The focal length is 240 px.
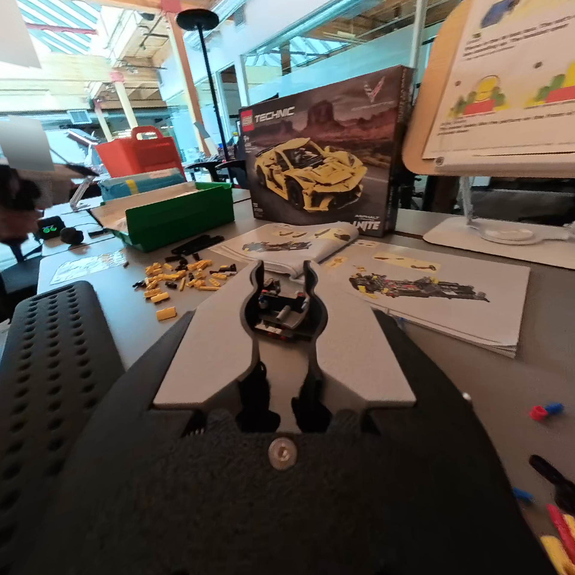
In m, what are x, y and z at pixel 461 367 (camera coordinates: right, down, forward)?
(0.156, 0.071, 0.215)

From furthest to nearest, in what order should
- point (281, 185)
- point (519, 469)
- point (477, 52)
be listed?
point (281, 185) → point (477, 52) → point (519, 469)

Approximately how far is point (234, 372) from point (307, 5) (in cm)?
555.6

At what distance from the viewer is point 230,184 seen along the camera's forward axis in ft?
2.191

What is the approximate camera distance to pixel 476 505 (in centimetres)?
4.6

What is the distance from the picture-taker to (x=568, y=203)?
192.5cm

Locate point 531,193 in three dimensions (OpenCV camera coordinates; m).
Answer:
(2.478, -0.951, 2.451)

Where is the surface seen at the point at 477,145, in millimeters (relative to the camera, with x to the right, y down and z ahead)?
(266, -199, 338)

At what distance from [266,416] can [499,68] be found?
1.676ft

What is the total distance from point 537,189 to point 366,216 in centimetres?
318.7

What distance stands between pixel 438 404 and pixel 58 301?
0.488 meters

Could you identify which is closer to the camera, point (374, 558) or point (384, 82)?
point (374, 558)

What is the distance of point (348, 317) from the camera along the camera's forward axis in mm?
91

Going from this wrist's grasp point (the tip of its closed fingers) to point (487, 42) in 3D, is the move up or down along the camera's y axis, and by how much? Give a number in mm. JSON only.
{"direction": "up", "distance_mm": 318}

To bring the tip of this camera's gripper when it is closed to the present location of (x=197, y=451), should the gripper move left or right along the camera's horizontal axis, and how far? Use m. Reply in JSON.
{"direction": "left", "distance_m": 0.018}

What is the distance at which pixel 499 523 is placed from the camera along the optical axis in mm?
44

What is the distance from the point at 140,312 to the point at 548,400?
0.447 metres

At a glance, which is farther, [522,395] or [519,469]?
[522,395]

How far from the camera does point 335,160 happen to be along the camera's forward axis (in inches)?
18.62

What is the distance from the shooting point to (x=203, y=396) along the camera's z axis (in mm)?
64

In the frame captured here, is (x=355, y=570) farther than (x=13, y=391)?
No

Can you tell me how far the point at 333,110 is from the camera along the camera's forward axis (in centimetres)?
43.7

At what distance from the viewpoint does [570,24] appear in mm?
275

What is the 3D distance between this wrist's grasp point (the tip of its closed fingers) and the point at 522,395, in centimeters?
21.2

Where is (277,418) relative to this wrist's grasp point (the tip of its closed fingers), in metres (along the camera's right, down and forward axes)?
(-0.007, 0.121, 0.042)

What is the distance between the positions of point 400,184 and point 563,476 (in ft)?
1.494

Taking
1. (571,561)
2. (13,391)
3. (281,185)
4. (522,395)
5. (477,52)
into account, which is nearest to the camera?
(571,561)
